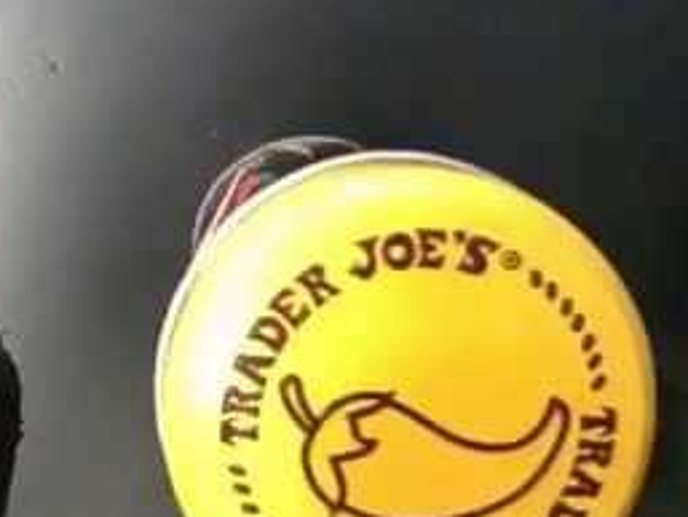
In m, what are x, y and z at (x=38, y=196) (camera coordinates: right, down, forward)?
(-0.067, -0.013, 0.182)

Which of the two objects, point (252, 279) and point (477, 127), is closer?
point (252, 279)

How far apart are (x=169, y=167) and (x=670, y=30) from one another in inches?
4.45

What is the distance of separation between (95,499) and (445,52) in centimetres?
12.8

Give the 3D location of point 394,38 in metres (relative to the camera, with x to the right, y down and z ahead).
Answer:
(0.010, -0.047, 0.188)

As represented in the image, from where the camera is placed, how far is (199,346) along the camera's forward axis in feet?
0.26

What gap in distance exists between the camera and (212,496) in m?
0.08

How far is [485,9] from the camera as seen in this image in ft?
0.62

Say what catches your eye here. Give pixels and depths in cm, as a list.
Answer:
- yellow lid [641, 446]: 8.7 cm
- yellow-lidded spice jar [402, 416]: 8.1 cm

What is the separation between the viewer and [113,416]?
0.634 feet

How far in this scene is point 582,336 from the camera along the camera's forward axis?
8.4 cm

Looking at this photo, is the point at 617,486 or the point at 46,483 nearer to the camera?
the point at 617,486

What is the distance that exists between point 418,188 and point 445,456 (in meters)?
0.03

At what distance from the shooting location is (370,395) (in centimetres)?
8.0

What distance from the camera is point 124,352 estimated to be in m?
0.19

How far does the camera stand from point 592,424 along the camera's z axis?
0.280ft

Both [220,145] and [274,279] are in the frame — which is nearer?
[274,279]

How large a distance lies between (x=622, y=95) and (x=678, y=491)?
0.403 ft
